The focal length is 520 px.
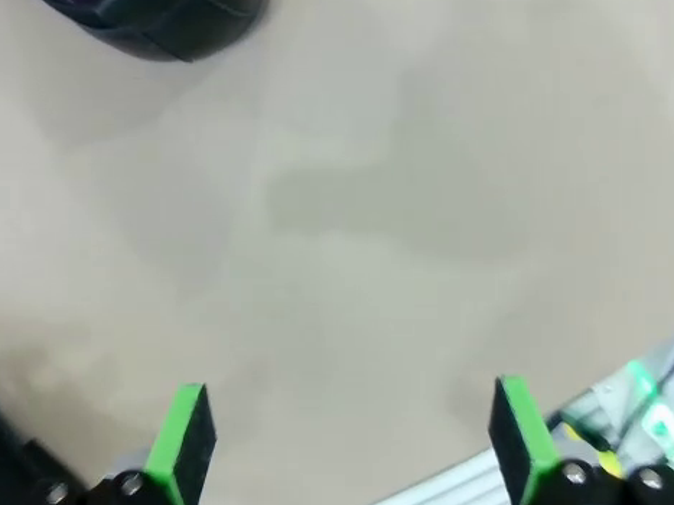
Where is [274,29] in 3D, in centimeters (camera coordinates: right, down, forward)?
(-3.0, -10.5, 23.1)

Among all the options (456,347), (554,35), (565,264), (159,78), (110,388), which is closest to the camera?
(554,35)

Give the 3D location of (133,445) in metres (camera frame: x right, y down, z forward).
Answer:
(-0.146, 0.138, 0.339)

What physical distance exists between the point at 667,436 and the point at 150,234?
485mm

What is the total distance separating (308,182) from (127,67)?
112mm

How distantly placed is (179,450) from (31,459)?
32.2 centimetres

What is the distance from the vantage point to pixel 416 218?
26.1cm

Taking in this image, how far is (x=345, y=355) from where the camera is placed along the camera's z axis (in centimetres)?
29.5

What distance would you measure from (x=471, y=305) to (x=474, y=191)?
0.064 metres

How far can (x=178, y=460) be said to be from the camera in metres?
0.105

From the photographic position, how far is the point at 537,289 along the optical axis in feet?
0.887

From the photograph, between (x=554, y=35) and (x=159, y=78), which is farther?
(x=159, y=78)

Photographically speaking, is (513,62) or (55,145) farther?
(55,145)

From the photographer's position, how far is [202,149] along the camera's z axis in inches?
10.07

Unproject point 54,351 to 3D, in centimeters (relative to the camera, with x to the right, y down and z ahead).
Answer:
(-19.1, 6.7, 31.4)

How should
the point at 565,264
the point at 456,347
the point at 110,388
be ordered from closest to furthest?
the point at 565,264 → the point at 456,347 → the point at 110,388

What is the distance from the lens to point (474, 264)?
268 mm

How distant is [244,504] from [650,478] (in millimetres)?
329

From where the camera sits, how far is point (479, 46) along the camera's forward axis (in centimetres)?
22.7

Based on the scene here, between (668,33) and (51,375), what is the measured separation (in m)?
0.434

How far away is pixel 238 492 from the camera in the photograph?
34.7 cm

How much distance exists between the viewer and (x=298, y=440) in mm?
322
